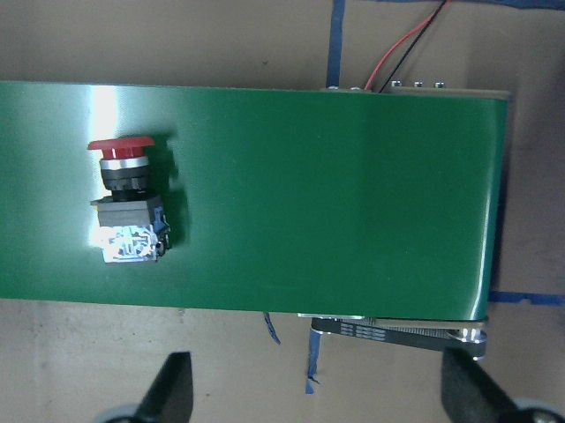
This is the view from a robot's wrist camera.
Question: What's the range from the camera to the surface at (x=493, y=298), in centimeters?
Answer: Close to 35.3 cm.

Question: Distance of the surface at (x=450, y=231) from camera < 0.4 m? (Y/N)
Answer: Y.

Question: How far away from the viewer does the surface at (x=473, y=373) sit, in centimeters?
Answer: It's roughly 12.4 cm from the lens.

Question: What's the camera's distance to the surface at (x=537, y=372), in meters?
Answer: 0.361 m or so.

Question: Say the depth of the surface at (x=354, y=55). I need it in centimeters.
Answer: Maybe 32.9 cm.

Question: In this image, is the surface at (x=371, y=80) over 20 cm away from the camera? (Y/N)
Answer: Y.

